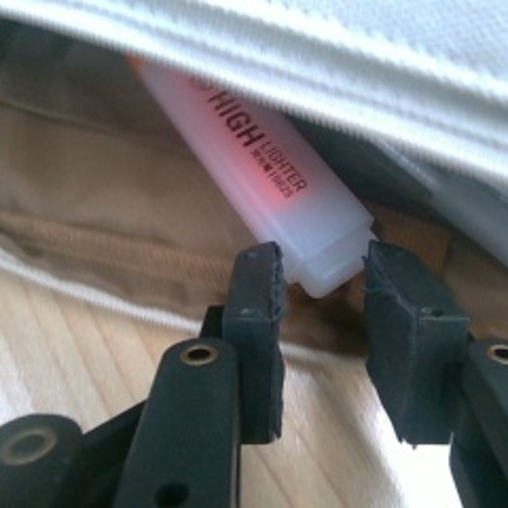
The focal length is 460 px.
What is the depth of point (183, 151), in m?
0.136
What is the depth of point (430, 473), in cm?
11.1
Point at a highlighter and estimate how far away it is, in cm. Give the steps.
Pixel: (297, 206)
Opposite edges: (219, 185), (294, 130)
Apparent size = √((294 - 219)² + (185 - 130)²) = 93 px
Physical size ≈ 2.1 cm
Distance = focal length × physical size / apparent size = 460 × 2.1 / 93 = 10.4 cm
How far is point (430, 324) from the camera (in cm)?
7.0
